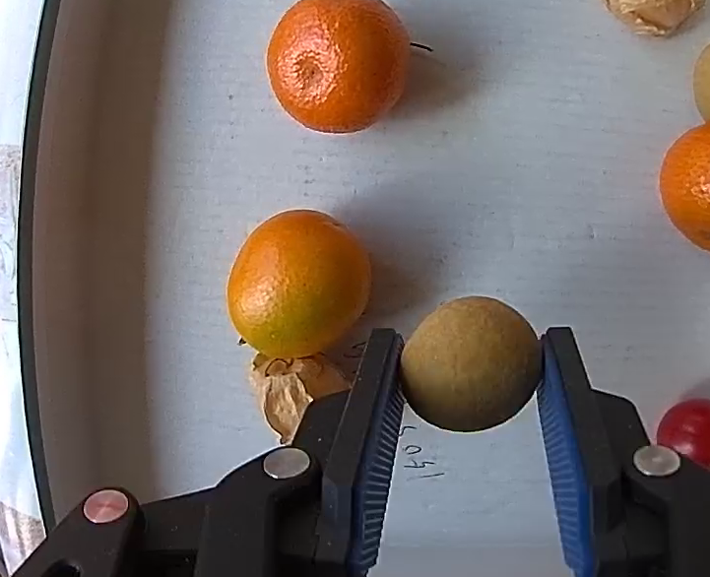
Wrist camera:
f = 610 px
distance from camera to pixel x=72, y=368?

About 17.5 cm.

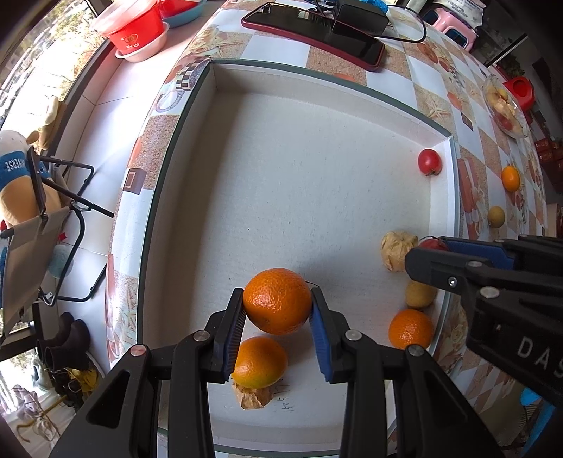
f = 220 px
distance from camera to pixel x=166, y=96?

About 14.4 cm.

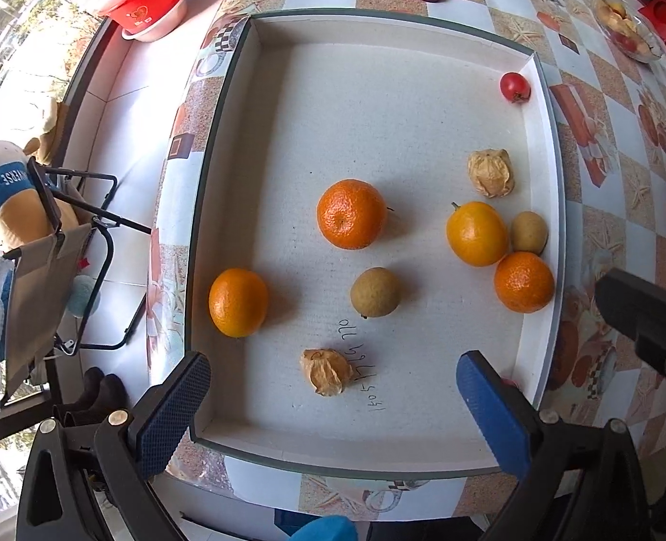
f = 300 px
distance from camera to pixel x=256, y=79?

About 17.5 cm.

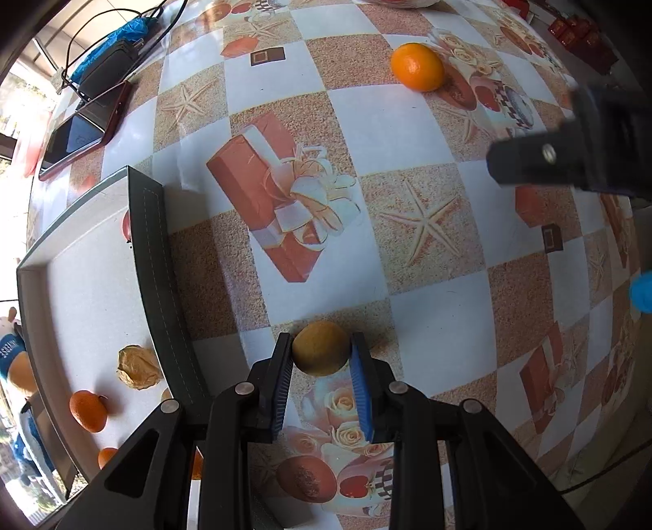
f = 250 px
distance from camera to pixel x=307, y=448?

About 12.9 cm.

